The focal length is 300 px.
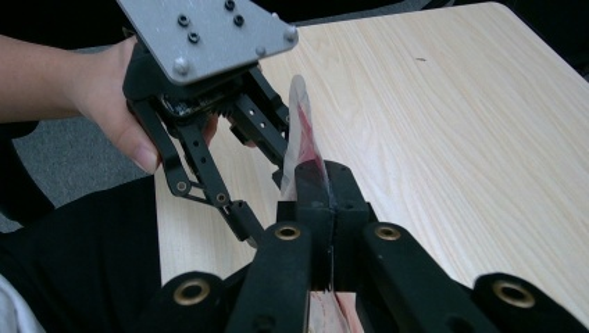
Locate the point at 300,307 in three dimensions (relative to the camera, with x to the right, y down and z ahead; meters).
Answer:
(0.001, 0.023, 0.050)

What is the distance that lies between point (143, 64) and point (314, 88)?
272 millimetres

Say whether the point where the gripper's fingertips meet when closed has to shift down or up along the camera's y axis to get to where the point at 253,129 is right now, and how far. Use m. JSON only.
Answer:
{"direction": "up", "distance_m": 0.030}

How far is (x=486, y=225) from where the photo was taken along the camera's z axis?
31.4cm

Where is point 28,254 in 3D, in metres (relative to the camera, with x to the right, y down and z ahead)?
(-0.286, 0.095, 0.322)

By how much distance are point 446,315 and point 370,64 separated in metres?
0.425

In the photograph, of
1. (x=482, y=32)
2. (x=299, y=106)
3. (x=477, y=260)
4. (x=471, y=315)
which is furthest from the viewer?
(x=482, y=32)

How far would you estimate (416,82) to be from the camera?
1.361 feet

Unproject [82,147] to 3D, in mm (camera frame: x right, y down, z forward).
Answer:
(-730, -63, 1035)

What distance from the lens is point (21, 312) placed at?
0.273 metres

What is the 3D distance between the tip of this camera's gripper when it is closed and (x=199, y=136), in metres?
0.086

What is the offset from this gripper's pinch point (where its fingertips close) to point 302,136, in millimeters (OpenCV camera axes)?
(-6, -18, 7)

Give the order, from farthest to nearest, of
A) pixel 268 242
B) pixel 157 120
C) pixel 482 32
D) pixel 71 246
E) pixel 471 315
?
pixel 482 32 > pixel 71 246 > pixel 157 120 > pixel 268 242 > pixel 471 315

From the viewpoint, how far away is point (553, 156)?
36.3 cm

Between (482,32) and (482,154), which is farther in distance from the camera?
(482,32)

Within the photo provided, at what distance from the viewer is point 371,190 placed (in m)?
0.328

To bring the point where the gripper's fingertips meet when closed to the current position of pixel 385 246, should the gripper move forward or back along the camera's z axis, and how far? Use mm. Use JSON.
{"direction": "back", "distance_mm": 46}

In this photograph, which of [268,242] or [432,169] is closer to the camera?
[268,242]

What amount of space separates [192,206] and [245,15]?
0.743 ft

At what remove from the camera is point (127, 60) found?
185mm

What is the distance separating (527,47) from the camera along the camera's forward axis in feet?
1.531

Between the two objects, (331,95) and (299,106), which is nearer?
(299,106)

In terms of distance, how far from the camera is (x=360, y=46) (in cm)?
44.7

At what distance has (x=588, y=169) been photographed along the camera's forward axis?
0.356 metres

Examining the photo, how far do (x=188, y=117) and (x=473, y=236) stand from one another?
296 millimetres

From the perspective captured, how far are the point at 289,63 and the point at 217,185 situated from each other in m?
0.299

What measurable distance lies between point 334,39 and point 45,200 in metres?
0.492
